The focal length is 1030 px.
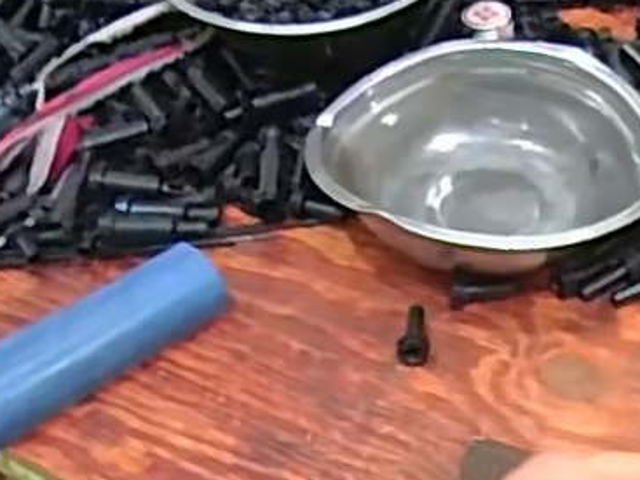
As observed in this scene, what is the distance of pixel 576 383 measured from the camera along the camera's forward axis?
557 millimetres

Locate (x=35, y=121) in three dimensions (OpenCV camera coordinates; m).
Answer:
(-0.199, -0.084, 0.753)

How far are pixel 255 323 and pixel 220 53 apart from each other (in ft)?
0.799

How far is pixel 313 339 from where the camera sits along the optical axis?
2.008 feet

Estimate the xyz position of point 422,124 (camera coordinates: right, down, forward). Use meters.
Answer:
(0.070, -0.078, 0.701)

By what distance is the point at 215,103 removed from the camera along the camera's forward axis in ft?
2.448

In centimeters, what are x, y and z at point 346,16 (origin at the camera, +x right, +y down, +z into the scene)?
(2.0, -16.5, 76.5)

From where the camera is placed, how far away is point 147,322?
2.019 feet

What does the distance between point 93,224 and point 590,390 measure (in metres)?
0.334

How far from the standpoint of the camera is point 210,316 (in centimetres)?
63.5

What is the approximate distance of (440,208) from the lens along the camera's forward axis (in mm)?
674

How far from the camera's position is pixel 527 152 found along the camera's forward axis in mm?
685

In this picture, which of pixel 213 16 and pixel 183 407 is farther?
pixel 213 16

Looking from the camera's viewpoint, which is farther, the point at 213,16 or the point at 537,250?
the point at 213,16

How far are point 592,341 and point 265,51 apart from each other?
0.328 m

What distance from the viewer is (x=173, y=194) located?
2.318ft

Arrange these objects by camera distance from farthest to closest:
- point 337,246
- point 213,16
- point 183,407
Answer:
point 213,16, point 337,246, point 183,407

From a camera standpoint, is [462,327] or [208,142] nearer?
[462,327]

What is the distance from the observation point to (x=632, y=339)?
571 millimetres

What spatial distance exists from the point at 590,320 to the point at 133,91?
38.5 cm

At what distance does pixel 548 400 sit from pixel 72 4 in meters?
0.509

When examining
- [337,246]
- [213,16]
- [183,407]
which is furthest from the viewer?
[213,16]

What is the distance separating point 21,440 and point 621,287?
35.0 centimetres
